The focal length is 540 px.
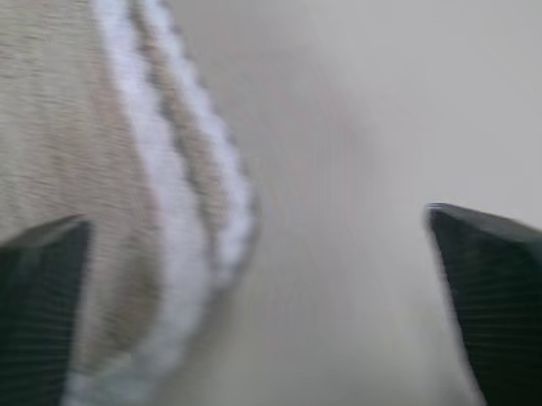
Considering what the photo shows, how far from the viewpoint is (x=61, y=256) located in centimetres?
8.2

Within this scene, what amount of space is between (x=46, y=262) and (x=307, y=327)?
79mm

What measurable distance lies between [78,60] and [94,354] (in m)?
0.075

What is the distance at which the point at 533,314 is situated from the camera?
75 millimetres

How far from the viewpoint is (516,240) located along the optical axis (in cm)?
7.9

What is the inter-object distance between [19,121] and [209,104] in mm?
50

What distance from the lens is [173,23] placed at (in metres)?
0.155

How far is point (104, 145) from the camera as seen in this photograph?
13.1 cm

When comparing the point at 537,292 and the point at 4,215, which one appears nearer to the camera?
the point at 537,292

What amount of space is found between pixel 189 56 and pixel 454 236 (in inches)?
3.62

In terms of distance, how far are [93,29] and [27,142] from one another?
0.126ft

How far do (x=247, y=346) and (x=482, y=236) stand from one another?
0.066 metres

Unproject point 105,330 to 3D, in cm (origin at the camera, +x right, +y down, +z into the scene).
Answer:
(-3.6, 2.8, 11.6)

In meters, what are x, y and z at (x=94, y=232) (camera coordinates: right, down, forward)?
(-0.041, 0.007, 0.122)

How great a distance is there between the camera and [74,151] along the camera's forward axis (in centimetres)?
12.7

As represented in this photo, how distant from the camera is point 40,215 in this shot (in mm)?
119

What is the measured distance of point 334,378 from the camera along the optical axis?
0.453 feet

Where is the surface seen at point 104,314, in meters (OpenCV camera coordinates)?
(-0.037, 0.025, 0.117)

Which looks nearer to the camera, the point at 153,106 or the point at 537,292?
the point at 537,292

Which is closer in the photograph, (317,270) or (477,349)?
(477,349)

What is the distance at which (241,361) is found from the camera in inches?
5.10
